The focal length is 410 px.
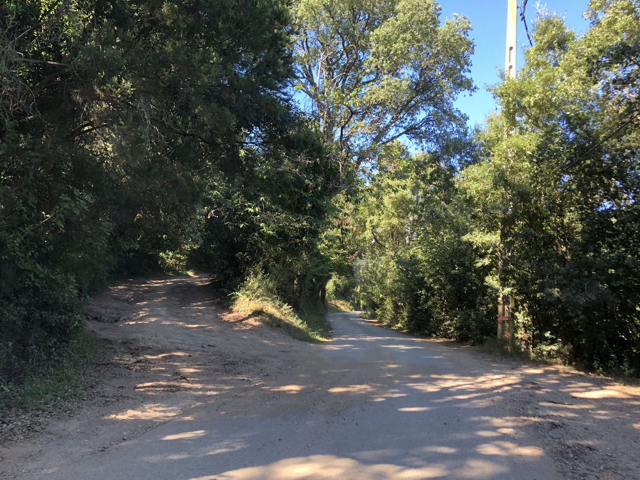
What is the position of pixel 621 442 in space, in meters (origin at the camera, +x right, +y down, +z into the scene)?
(3.69, 2.49, 5.01)

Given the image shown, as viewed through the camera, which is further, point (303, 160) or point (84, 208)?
point (303, 160)

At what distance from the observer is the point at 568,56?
10047mm

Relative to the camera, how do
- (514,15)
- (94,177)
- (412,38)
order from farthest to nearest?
(412,38)
(514,15)
(94,177)

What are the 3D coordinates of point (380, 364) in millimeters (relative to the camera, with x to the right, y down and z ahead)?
(1512, 3111, 10203)

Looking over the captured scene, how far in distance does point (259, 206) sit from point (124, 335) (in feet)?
17.6

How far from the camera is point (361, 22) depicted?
65.1 ft

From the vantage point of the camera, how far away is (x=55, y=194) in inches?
278

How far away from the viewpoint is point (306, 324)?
17.8 metres

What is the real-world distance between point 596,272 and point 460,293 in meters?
8.00

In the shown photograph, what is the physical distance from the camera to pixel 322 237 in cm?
1795

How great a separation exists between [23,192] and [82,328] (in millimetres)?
3153

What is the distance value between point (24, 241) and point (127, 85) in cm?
306

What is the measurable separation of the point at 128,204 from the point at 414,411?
7.19m

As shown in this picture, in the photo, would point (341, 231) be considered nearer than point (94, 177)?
No

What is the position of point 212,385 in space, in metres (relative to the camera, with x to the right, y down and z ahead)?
(-2.03, 2.75, 7.70)

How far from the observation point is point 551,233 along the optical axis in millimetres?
10992

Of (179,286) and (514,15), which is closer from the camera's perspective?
(514,15)

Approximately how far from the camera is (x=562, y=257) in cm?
1040

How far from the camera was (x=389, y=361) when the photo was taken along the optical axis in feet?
35.1

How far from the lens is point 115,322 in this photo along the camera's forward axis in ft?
39.8

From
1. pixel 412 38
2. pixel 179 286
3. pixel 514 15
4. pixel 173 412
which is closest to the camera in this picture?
pixel 173 412

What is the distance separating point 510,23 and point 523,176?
231 inches
